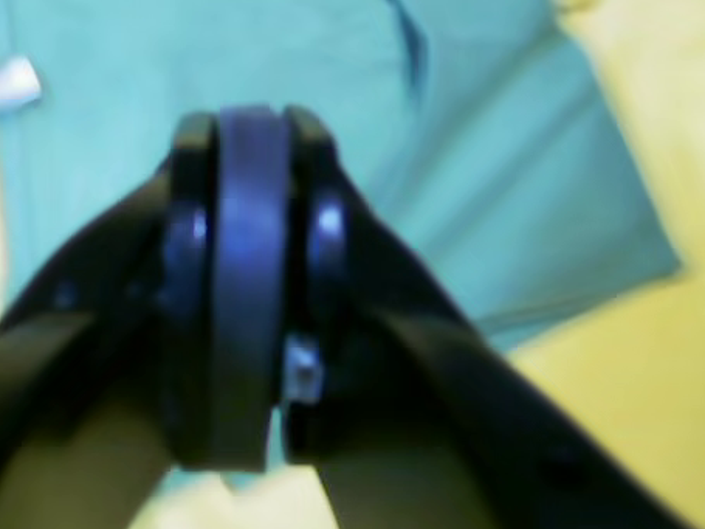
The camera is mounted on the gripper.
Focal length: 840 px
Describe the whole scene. A blurry close-up shows a dark gripper reaching up from the bottom of the view over a piece of teal fabric. The fabric has some folds and lies on a pale yellow surface. A small whitish object or patch is visible near the left edge.
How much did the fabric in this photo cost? Can't tell from the photo.
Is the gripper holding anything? The gripper is over the teal fabric, but the photo is too blurry to tell whether it is holding or touching it.
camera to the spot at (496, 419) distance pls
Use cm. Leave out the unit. 7.2
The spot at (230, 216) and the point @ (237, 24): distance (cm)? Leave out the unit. 20.3
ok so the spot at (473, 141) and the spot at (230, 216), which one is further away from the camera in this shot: spot at (473, 141)
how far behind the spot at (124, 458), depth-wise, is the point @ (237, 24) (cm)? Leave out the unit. 19.0
